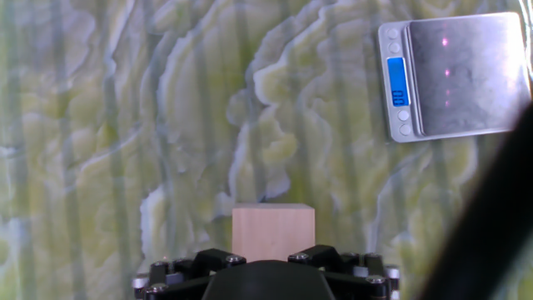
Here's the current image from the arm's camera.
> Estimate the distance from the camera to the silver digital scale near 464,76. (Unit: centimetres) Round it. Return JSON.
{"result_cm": 33}
